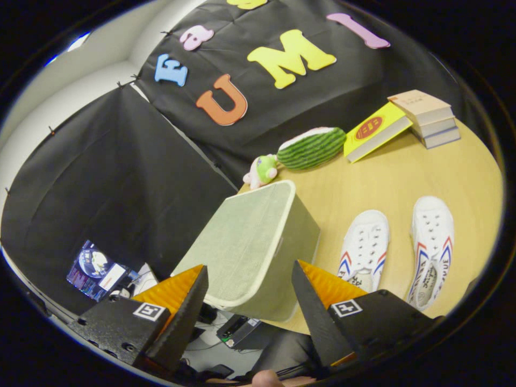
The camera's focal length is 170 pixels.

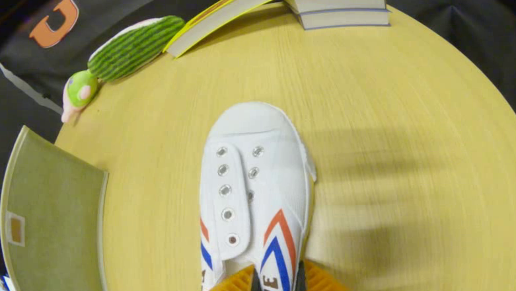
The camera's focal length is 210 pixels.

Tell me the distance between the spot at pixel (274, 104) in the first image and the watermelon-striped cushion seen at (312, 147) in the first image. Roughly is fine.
Roughly 357 millimetres.
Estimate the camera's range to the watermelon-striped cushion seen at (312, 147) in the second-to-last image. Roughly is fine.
Its depth is about 574 millimetres.
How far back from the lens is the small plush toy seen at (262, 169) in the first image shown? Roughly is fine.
I'd say 740 millimetres.
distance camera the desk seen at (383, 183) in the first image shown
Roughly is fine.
The desk seen at (383, 183) in the first image shown sits about 367 millimetres away.
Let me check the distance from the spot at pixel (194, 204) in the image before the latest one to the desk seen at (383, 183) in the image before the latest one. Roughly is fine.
~1094 millimetres
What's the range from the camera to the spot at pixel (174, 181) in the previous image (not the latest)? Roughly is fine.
Roughly 1057 millimetres.
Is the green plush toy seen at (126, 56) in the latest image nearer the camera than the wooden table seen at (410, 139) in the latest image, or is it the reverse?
It's the wooden table.
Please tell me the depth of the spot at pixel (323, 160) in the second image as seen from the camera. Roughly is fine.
Close to 179 millimetres.
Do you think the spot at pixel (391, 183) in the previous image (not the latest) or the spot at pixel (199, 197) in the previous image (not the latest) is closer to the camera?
It looks like the spot at pixel (391, 183) in the previous image (not the latest) is nearer.
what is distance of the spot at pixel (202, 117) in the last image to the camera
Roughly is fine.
That's 264 millimetres.
